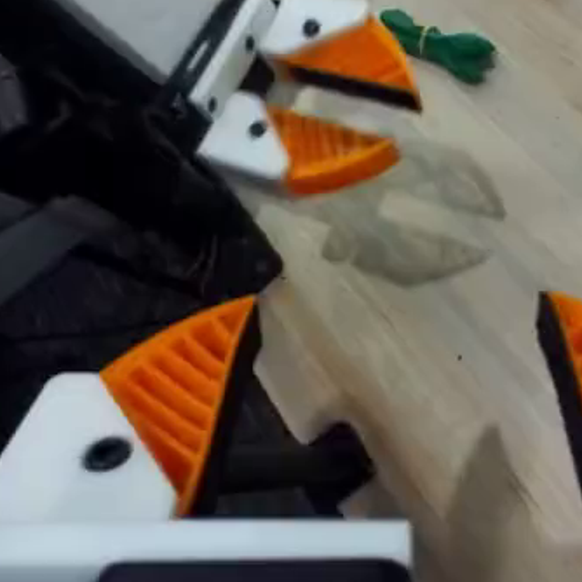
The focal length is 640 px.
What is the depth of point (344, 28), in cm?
32.1
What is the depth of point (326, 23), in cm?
32.5
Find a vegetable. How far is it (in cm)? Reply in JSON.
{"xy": [441, 44], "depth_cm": 48.7}
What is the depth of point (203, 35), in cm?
33.4
